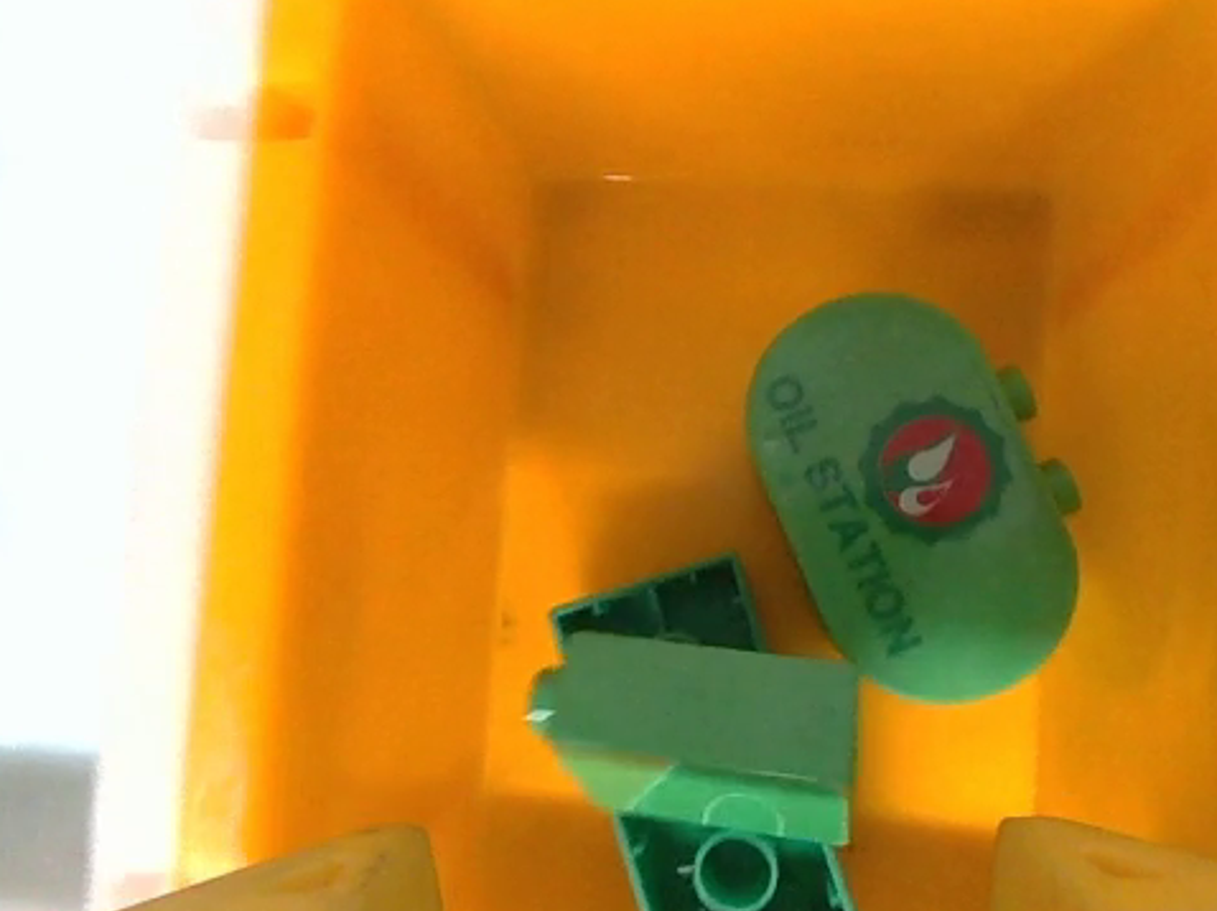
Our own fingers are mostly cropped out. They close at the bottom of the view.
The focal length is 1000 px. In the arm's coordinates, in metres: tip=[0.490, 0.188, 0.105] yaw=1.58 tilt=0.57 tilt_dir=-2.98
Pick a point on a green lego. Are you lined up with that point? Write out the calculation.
Green lego: at (912, 497)
Where the gripper would land: (736, 806)
Gap right in the picture ≈ 0.026 m
Gap up in the picture ≈ 0.040 m
Picture right, in the arm's axes = (cos(yaw), sin(yaw)) = (cos(1.58), sin(1.58)) = (-0.009, 1.000)
Picture up, in the arm's axes = (-sin(yaw), cos(yaw)) = (-1.000, -0.009)
Move = gap right × picture right + gap up × picture up = 0.026 × (-0.009, 1.000) + 0.040 × (-1.000, -0.009) = (-0.040, 0.026) m
Target = tip + move = (0.490, 0.188) + (-0.040, 0.026) = (0.450, 0.214) m
Length of the move = √((-0.040)² + 0.026²) = 0.048 m
Lined up (within 0.02 m)? 0.048 ≥ 0.02, so no
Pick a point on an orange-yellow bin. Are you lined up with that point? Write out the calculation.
Orange-yellow bin: at (589, 128)
Where the gripper would land: (736, 806)
Gap right in the picture ≈ -0.023 m
Gap up in the picture ≈ 0.105 m
Picture right, in the arm's axes = (cos(yaw), sin(yaw)) = (cos(1.58), sin(1.58)) = (-0.009, 1.000)
Picture up, in the arm's axes = (-sin(yaw), cos(yaw)) = (-1.000, -0.009)
Move = gap right × picture right + gap up × picture up = -0.023 × (-0.009, 1.000) + 0.105 × (-1.000, -0.009) = (-0.105, -0.024) m
Target = tip + move = (0.490, 0.188) + (-0.105, -0.024) = (0.385, 0.164) m
Length of the move = √((-0.105)² + (-0.024)²) = 0.108 m
Lined up (within 0.02 m)? 0.108 ≥ 0.02, so no
